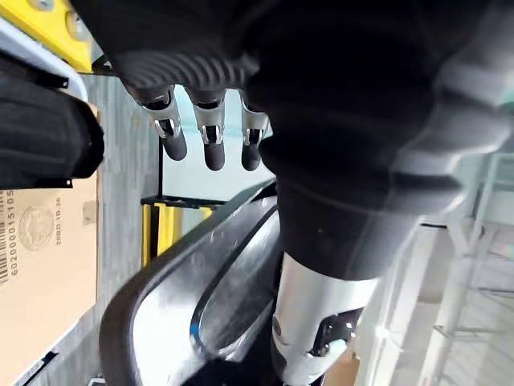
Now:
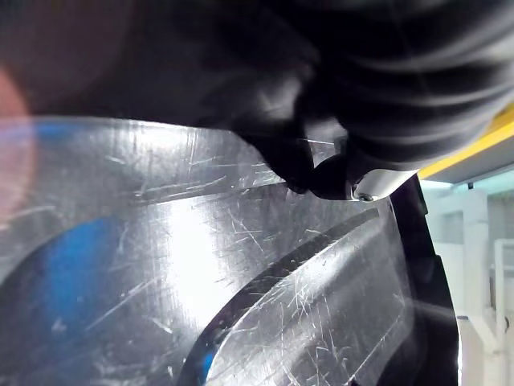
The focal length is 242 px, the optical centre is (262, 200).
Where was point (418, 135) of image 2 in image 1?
moved
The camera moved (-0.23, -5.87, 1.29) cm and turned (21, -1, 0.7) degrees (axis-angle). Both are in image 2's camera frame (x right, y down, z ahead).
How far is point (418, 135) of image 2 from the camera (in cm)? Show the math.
Same point in image 1: it moved, so can't triangulate
Depth by eye ≈ 5.6 cm
